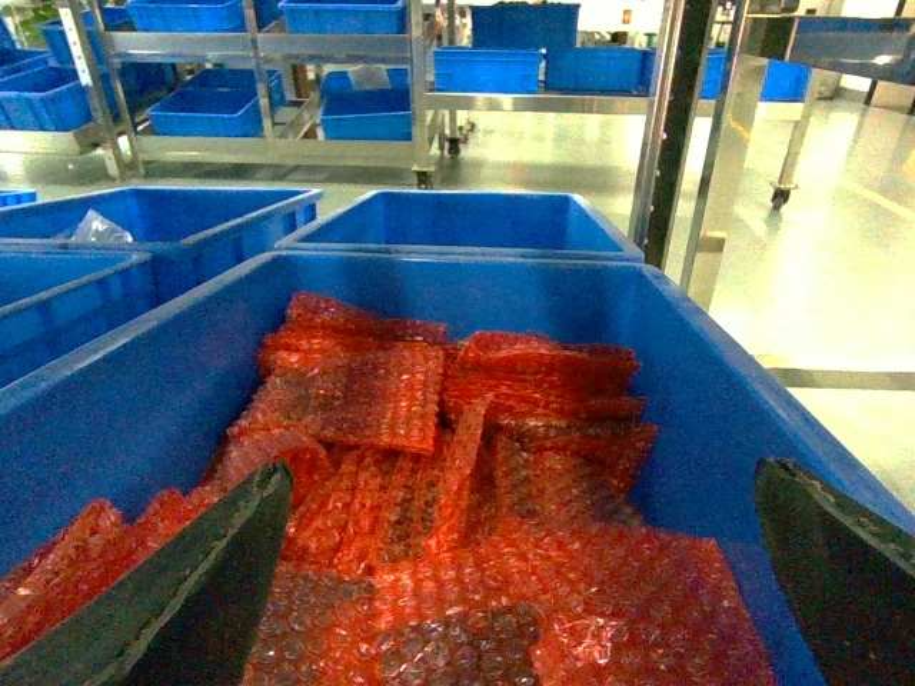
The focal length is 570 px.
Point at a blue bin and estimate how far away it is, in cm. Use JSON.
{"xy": [411, 217], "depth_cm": 95.7}
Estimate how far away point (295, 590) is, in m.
0.239
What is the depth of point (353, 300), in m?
0.518
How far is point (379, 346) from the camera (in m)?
0.461
